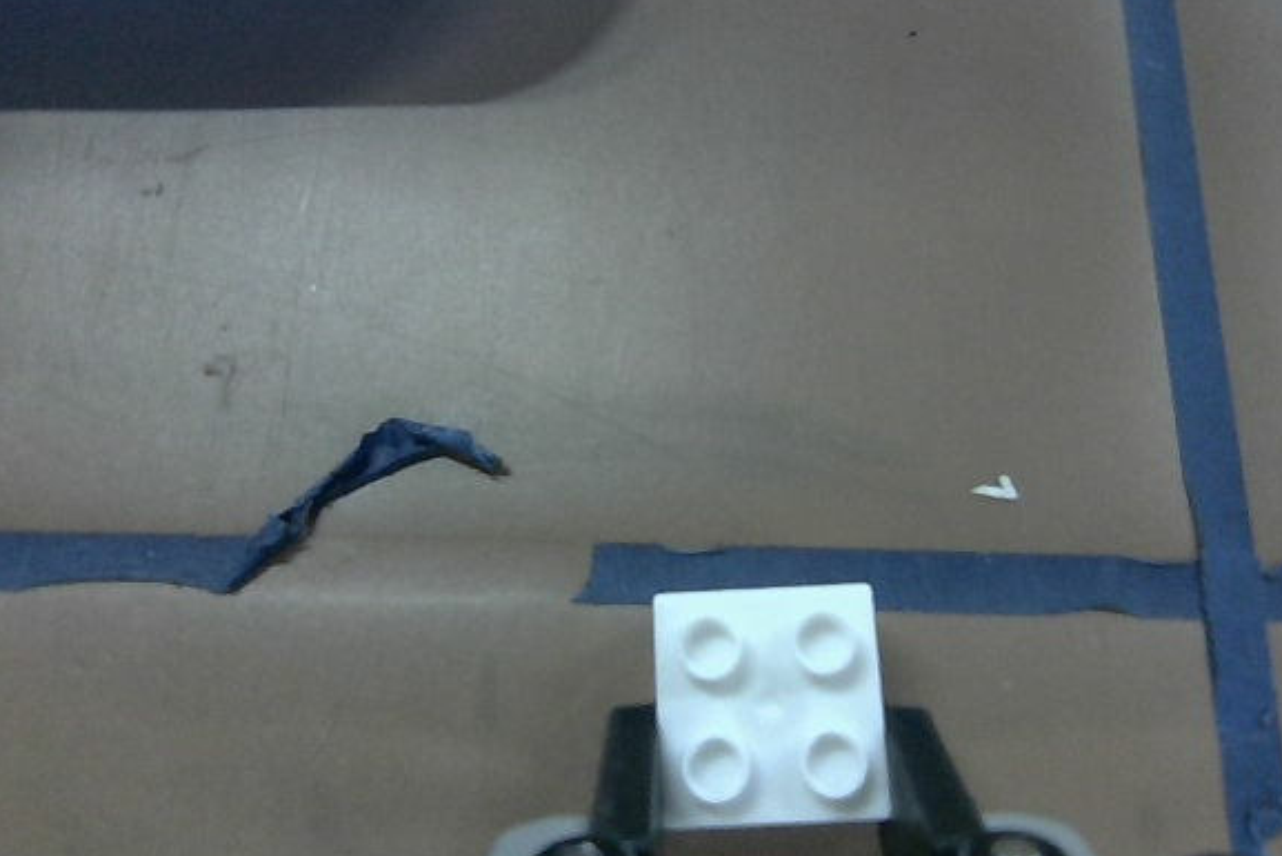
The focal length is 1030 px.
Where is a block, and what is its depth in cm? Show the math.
Location: (765, 672)
Edge pixels: (763, 590), (777, 824)
Span in the image = sqrt((777 - 763)^2 + (824 - 590)^2) = 234 px
Real span ≈ 3.1 cm
Distance = focal length * real span / span in the image = 1030 * 3.1 / 234 = 13.6 cm
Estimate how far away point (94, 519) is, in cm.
17.4
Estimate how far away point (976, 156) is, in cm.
19.2
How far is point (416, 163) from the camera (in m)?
0.194
